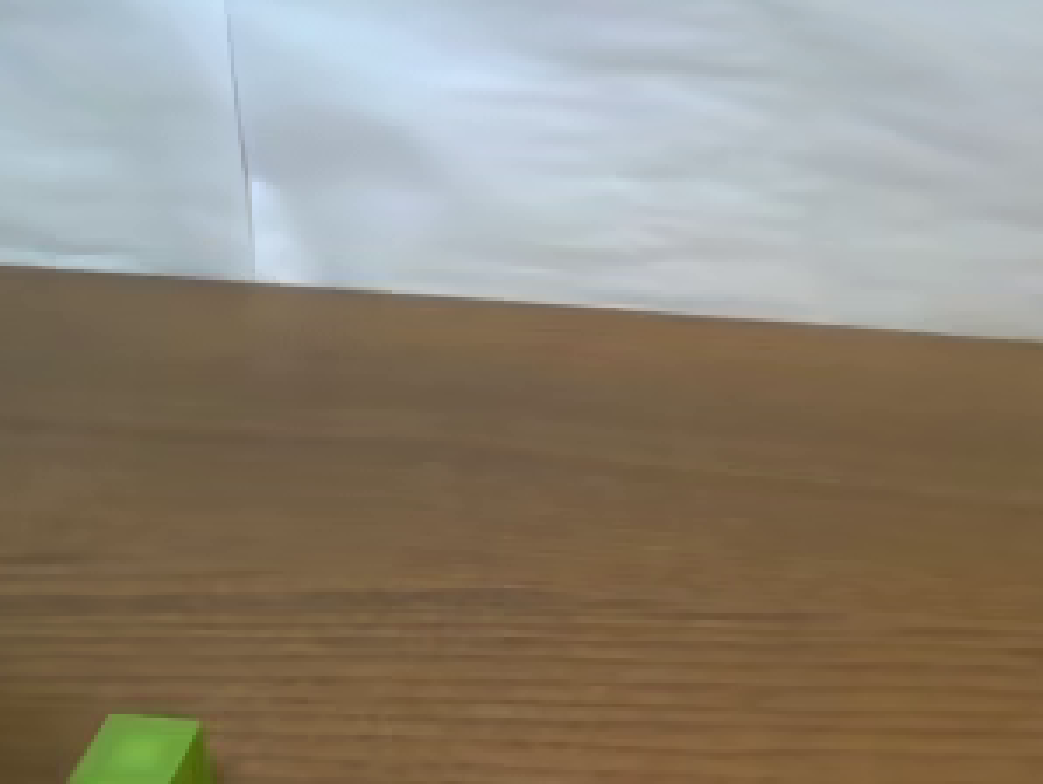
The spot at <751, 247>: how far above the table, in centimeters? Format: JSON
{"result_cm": 4.1}
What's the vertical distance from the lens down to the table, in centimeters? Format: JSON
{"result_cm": 25.0}
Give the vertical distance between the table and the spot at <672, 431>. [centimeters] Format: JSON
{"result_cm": 0.0}
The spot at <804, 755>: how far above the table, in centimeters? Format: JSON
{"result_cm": 0.0}
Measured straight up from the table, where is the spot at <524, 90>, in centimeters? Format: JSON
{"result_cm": 11.3}
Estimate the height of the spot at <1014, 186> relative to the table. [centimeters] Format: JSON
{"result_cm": 8.3}
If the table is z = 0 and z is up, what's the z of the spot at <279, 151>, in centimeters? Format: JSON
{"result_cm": 7.4}
